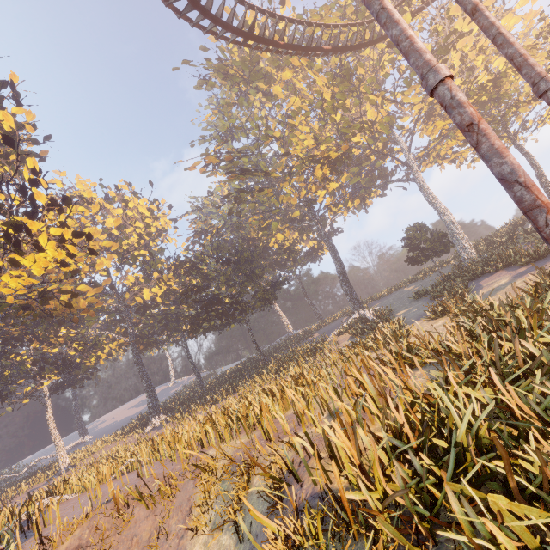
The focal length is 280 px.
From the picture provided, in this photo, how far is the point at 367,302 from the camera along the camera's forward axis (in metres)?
42.2

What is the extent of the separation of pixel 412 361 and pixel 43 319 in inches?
1227

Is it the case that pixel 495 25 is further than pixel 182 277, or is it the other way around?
pixel 182 277

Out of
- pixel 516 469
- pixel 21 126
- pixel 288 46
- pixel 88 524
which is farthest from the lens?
pixel 21 126

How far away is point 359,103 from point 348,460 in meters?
28.9

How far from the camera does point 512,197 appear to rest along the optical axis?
209 centimetres

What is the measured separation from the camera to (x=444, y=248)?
27.8m

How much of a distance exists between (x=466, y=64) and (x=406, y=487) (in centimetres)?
3911

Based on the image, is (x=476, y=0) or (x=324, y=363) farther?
(x=324, y=363)

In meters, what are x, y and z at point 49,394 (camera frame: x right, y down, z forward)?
(-29.10, 15.35, 35.47)

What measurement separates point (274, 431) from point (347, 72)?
31.8 metres

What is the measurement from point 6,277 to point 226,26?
62.5 ft

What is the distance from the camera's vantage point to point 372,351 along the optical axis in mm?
16750

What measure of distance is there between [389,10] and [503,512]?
15.2 feet

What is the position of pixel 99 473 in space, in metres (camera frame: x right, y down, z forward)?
(-10.43, 11.81, 16.33)

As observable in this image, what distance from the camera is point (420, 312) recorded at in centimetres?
2102

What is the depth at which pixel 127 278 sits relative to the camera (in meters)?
36.1

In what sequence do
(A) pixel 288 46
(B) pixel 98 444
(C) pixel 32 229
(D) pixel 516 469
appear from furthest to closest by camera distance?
(B) pixel 98 444, (A) pixel 288 46, (C) pixel 32 229, (D) pixel 516 469

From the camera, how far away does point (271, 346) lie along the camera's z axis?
49031 mm

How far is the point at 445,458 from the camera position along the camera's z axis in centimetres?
353

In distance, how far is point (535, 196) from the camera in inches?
77.7

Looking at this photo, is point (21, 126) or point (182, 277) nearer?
point (21, 126)

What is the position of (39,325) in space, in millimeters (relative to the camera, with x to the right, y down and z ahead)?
(-30608, 6547, 35812)
